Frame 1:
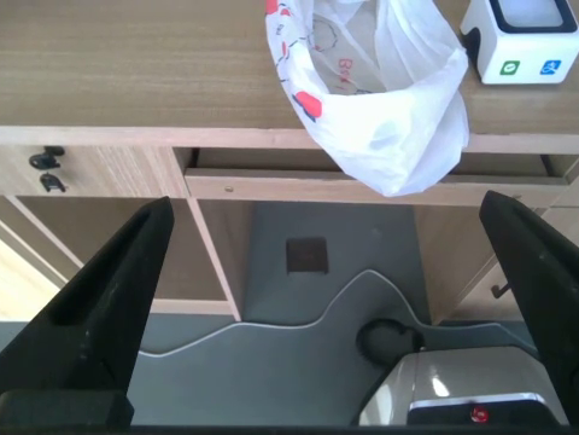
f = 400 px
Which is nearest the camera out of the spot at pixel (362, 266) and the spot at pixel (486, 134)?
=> the spot at pixel (486, 134)
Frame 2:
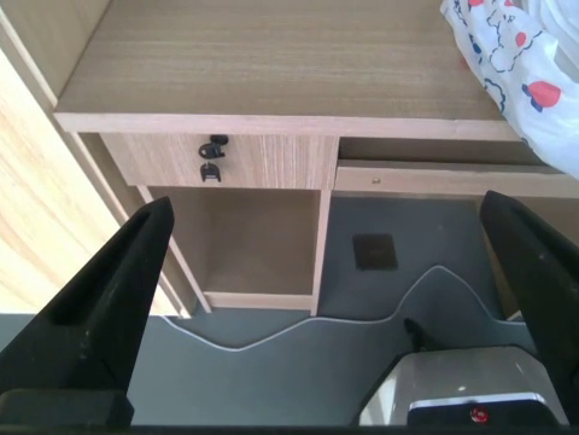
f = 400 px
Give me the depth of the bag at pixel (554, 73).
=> roughly 33.2 cm
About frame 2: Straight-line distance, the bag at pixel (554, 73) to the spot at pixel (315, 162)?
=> roughly 26.9 cm
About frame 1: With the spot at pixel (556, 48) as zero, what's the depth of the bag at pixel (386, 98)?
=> roughly -11.0 cm
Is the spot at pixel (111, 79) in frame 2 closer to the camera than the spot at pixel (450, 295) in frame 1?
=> yep
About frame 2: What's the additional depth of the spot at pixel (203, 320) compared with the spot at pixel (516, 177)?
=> roughly 49.6 cm
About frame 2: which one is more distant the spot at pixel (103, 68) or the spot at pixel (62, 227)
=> the spot at pixel (62, 227)
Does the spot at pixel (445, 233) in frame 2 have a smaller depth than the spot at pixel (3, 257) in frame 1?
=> nope
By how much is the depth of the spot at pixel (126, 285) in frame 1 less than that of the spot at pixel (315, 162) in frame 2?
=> 42.4 cm
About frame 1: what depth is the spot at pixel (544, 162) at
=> roughly 55.9 cm
